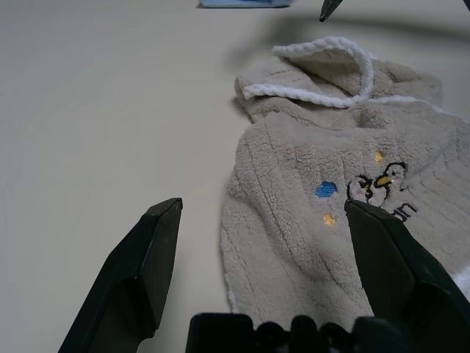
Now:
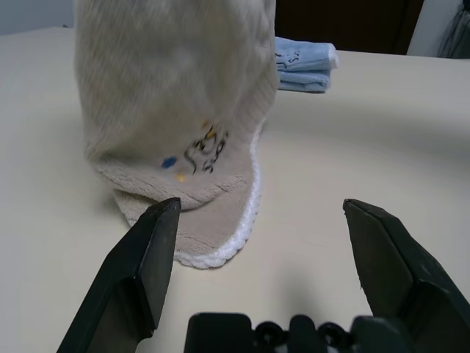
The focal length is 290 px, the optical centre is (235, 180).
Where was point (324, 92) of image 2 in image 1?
[289, 6]
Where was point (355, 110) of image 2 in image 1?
[312, 16]
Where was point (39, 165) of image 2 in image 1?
[64, 80]
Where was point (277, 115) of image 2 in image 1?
[247, 26]
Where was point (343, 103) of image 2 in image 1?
[303, 11]
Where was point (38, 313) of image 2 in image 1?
[99, 151]
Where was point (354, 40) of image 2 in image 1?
out of view
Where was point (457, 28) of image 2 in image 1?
out of view
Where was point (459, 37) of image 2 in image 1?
out of view
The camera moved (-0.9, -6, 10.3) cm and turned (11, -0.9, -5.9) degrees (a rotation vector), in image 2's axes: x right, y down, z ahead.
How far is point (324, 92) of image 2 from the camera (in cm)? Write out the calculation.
Match in image 1: (289, 6)
Lens distortion: small
Corrected for the turn = (289, 6) rotated by (-11, 0.9, 5.9) degrees = (302, 80)
Parallax in x = 302 - 324 = -22 px
Pixels from centre = 302 - 235 = 67 px
Depth = (focal length * move right - pixels from centre * move ahead) / parallax = (290 * (-0.9) - 67 * 10.3) / (-22) = (-261 - 690.1) / (-22) = -951.1 / (-22) = 43.2 cm
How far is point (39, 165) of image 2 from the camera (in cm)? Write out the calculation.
Match in image 1: (64, 80)
Lens distortion: small
Corrected for the turn = (64, 80) rotated by (-11, 0.9, 5.9) degrees = (86, 124)
Parallax in x = 86 - 39 = 47 px
Pixels from centre = 86 - 235 = -149 px
Depth = (focal length * move right - pixels from centre * move ahead) / parallax = (290 * (-0.9) - (-149) * 10.3) / 47 = (-261 - (-1534.7)) / 47 = 1273.7 / 47 = 27.1 cm
